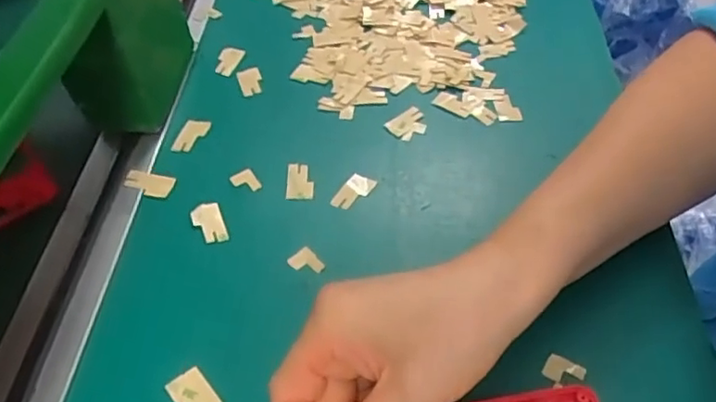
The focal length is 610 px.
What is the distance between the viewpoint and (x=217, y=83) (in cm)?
43.2

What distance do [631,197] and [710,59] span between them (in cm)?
9.5

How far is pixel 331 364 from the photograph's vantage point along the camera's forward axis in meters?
0.238

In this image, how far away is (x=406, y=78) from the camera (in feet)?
1.398

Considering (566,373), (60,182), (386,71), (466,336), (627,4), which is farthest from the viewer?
(627,4)

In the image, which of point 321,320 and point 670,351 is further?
point 670,351

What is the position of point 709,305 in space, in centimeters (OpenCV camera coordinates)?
(21.4, 6.3, 35.3)

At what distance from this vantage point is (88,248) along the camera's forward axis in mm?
344

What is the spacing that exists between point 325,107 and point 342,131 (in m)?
0.023

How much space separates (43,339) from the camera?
0.311 metres

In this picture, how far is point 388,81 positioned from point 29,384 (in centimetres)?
27.2

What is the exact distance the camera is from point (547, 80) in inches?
16.84

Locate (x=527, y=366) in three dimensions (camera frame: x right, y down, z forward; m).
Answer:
(0.081, 0.079, 0.285)

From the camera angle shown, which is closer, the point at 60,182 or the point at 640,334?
the point at 640,334

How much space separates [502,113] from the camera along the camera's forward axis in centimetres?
39.8

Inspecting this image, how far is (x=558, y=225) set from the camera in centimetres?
25.2

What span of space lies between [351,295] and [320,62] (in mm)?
239

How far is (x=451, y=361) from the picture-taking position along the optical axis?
23.2 cm

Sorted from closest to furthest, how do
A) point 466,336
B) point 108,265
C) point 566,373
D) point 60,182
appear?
point 466,336, point 566,373, point 108,265, point 60,182

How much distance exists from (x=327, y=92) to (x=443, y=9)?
0.127m

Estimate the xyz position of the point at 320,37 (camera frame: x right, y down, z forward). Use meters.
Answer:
(-0.026, -0.122, 0.460)

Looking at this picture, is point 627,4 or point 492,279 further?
point 627,4

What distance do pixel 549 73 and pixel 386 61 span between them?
118mm
